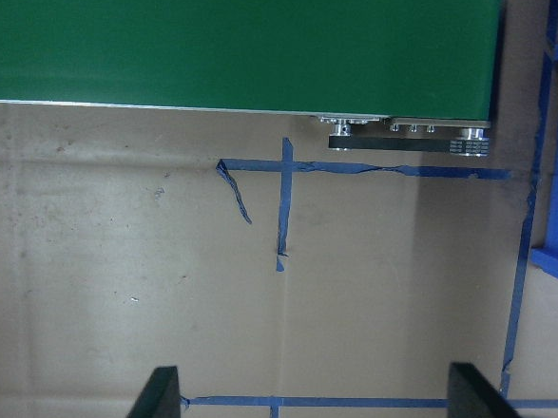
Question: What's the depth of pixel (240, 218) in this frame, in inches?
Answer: approximately 16.6 in

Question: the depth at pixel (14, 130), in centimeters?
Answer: approximately 40.0 cm

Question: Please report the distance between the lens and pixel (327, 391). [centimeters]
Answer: approximately 45.1 cm

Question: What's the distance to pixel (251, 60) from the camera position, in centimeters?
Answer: approximately 33.0 cm

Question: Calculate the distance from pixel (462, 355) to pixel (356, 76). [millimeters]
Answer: approximately 305 mm

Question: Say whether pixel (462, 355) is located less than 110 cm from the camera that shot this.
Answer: yes

